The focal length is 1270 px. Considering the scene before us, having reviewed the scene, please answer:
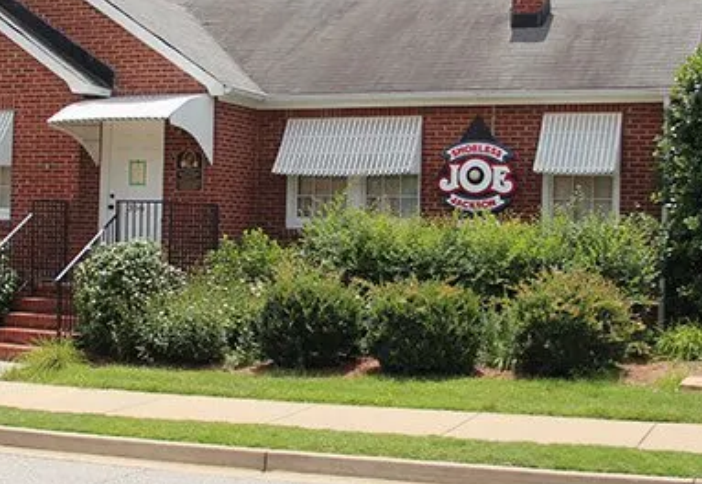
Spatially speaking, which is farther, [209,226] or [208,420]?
[209,226]

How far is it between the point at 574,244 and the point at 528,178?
2.43m

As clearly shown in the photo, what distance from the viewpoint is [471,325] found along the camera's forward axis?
13383mm

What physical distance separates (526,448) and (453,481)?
801 mm

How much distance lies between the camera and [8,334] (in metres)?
15.7

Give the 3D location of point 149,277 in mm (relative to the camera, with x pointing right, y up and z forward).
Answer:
(-2407, -431, 15037)

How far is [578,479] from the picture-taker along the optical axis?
28.5ft

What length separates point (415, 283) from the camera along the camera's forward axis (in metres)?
13.8

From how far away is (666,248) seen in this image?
14990mm

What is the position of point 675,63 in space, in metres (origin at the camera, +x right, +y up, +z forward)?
(4.24, 2.35, 16.94)

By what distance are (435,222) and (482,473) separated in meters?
7.37

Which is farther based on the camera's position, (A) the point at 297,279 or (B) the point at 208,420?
(A) the point at 297,279

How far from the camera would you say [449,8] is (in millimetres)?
20445

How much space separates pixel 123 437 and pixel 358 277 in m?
5.46

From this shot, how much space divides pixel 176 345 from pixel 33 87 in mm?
5166

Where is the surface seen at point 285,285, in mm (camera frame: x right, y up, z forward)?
(-721, -470, 13862)

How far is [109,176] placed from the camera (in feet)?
58.2

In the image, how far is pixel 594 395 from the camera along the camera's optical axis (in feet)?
39.2

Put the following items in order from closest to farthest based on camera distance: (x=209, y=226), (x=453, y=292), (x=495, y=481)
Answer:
(x=495, y=481), (x=453, y=292), (x=209, y=226)

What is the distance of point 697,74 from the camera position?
587 inches

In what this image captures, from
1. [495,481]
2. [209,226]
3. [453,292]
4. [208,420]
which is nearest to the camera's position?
[495,481]

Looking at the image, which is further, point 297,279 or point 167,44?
point 167,44

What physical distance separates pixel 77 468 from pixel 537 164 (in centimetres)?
900
